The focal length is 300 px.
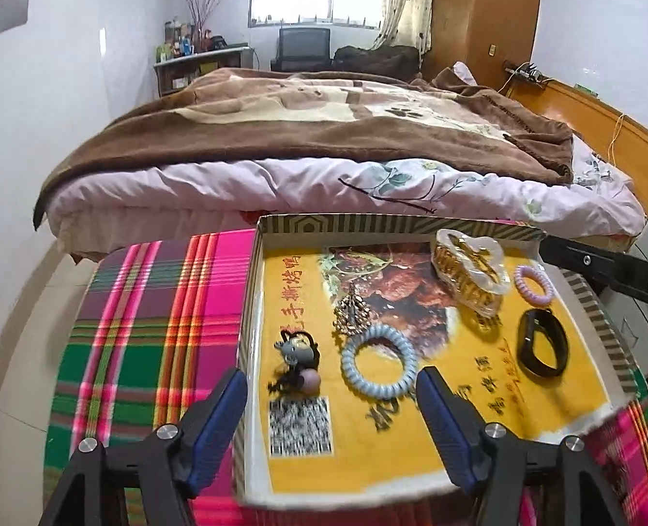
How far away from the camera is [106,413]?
0.15 meters

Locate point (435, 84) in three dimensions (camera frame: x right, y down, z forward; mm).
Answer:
(723, -1214, 1625)

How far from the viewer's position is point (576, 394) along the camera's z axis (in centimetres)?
16.8

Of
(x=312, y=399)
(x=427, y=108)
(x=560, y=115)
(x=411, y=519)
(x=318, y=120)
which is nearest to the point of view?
(x=411, y=519)

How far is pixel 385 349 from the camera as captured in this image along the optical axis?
20.3 cm

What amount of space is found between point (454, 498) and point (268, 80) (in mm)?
1331

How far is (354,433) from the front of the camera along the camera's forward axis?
15.8 centimetres

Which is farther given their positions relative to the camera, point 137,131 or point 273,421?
point 137,131

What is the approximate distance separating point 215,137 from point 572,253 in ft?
2.27

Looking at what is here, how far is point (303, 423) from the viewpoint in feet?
0.54

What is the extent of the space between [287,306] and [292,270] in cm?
4.1

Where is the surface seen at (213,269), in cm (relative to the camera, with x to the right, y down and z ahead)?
(-10.3, 0.4, 26.4)

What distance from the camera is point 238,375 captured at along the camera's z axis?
0.10 meters

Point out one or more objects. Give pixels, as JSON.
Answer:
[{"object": "window", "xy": [313, 0]}]

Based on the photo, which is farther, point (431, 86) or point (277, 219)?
point (431, 86)

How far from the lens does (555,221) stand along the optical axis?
1.886ft

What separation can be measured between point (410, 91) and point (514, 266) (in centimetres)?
149.5

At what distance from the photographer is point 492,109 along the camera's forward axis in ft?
3.98
